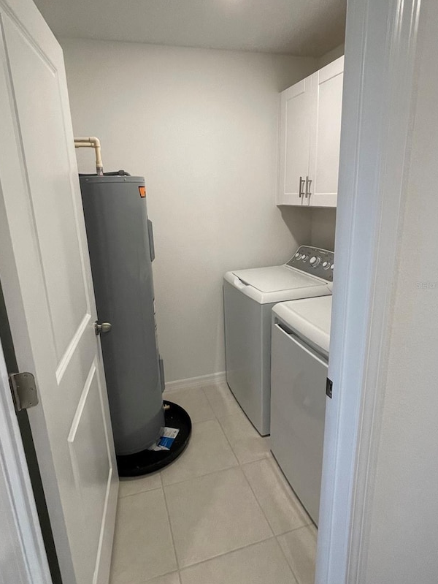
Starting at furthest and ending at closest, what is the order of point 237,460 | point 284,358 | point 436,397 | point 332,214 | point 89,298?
point 332,214 > point 237,460 > point 284,358 > point 89,298 > point 436,397

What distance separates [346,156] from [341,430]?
698 mm

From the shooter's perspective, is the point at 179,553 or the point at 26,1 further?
the point at 179,553

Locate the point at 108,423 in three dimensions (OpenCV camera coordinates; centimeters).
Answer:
(-51, 60, 155)

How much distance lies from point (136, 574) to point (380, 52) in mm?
1881

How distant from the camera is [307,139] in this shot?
201 centimetres

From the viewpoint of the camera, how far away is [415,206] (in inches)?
29.3

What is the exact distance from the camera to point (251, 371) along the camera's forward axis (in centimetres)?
209

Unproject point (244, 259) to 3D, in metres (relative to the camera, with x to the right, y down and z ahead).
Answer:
(0.19, -0.25, 2.51)

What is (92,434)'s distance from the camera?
1.21m

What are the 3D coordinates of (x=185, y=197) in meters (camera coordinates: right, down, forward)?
(-0.23, -0.64, 2.27)

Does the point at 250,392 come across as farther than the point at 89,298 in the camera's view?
Yes

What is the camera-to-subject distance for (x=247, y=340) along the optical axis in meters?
2.11

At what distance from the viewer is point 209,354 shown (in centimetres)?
262

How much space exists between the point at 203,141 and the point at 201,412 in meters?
1.85

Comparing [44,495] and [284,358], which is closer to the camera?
[44,495]

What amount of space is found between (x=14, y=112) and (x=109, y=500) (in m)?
1.48

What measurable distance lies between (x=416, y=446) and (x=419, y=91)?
91 centimetres

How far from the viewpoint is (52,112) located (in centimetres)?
99

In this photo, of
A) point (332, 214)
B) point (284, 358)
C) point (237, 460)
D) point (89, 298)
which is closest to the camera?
point (89, 298)

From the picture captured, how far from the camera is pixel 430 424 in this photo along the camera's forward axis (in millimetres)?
959

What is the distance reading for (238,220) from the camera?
242 centimetres

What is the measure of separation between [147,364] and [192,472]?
0.65 m
